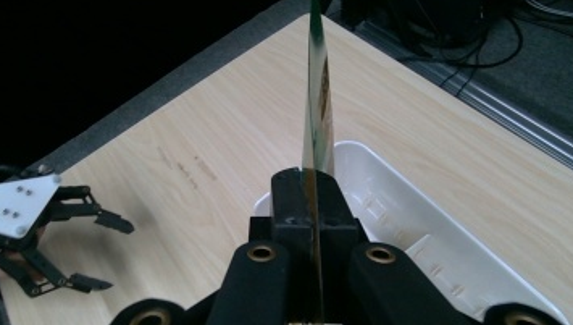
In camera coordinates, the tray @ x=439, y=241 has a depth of 323mm.
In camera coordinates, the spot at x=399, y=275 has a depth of 64mm.
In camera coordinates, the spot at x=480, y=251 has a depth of 286mm.
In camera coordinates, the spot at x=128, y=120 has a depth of 1300mm.
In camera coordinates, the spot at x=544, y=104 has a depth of 1226mm.
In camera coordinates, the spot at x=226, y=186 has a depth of 442mm.
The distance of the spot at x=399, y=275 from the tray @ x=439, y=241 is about 289mm.
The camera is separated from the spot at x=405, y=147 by 444mm.
